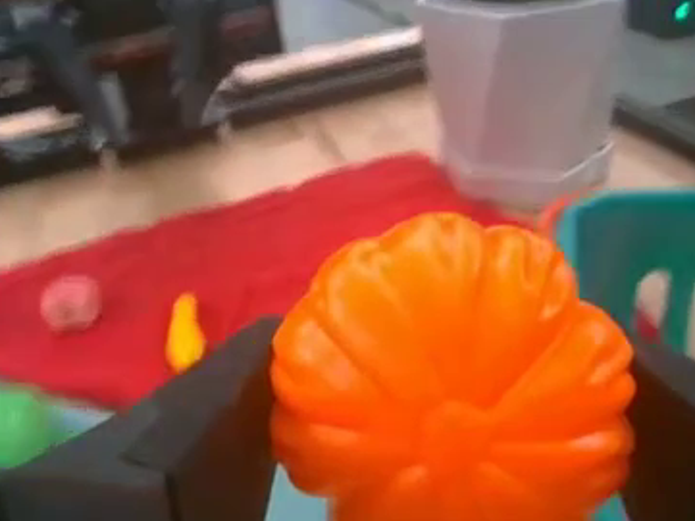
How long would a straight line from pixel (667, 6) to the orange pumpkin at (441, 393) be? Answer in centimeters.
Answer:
355.6 centimeters
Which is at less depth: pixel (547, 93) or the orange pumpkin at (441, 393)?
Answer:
The orange pumpkin at (441, 393)
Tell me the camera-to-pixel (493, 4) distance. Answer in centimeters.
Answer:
40.3 centimeters
